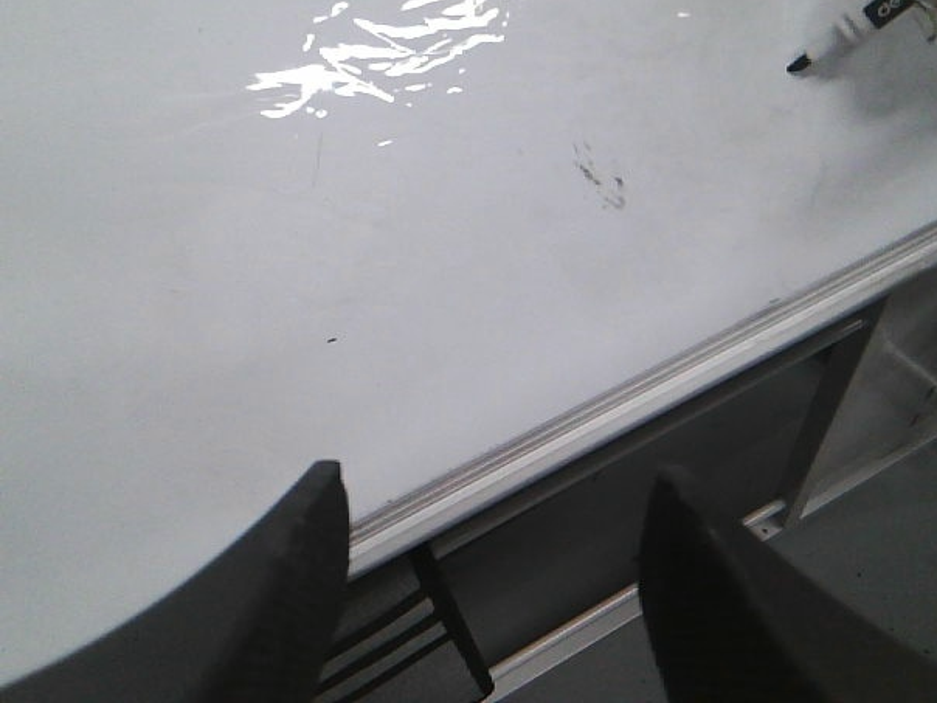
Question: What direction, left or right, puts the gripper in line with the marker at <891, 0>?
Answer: That's right.

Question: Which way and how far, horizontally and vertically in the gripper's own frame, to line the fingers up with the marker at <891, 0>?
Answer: Shift 0.15 meters right and 0.08 meters up.

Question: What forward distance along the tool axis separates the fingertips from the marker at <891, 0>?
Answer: About 0.20 meters along the axis.

